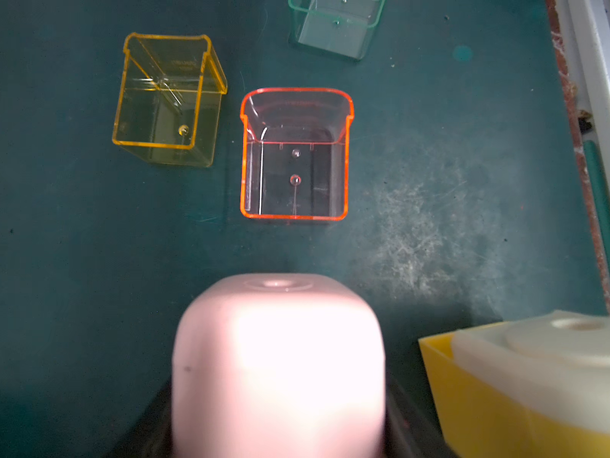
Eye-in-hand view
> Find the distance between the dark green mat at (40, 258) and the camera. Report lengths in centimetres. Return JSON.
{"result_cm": 14.1}
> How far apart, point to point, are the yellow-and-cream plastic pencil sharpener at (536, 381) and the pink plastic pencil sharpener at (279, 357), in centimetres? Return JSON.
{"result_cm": 6.9}
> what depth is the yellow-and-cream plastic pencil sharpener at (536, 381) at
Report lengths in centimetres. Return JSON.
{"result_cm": 7.6}
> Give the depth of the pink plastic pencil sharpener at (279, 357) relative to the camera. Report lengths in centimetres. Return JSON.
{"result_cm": 6.6}
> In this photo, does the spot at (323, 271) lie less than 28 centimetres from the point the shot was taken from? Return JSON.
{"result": true}
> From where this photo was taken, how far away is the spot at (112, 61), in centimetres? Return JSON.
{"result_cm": 16.0}
